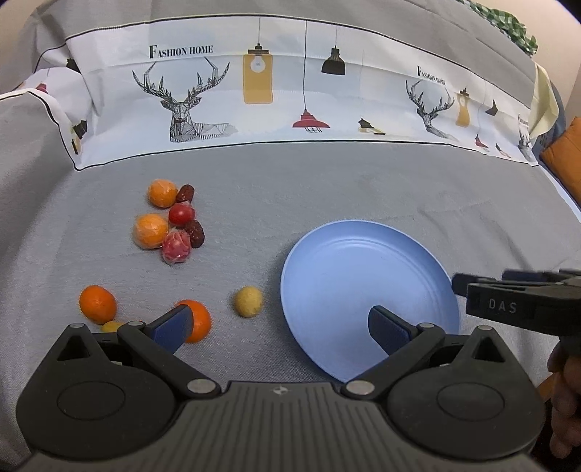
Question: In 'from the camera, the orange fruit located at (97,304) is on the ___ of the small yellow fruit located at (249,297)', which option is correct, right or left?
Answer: left

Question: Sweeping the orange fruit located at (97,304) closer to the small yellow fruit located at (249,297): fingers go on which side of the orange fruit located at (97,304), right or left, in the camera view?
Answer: left

